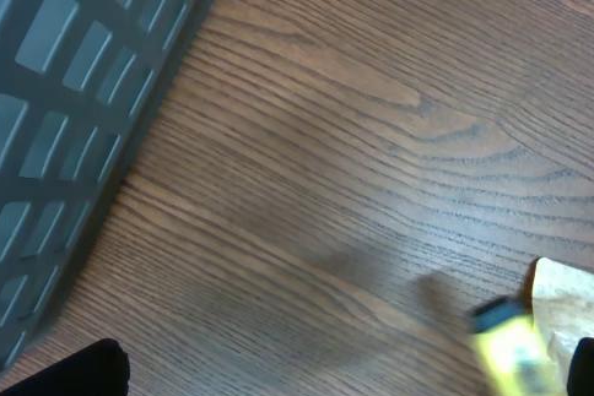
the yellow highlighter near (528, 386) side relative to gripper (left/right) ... right
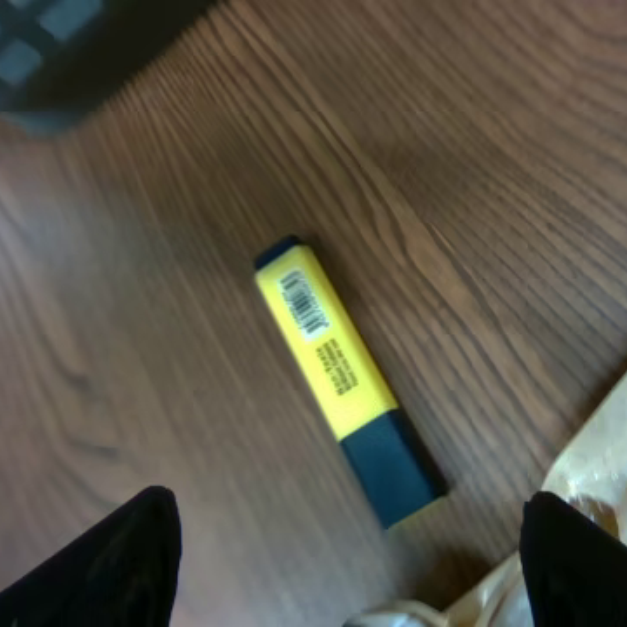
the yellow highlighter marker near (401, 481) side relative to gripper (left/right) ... right
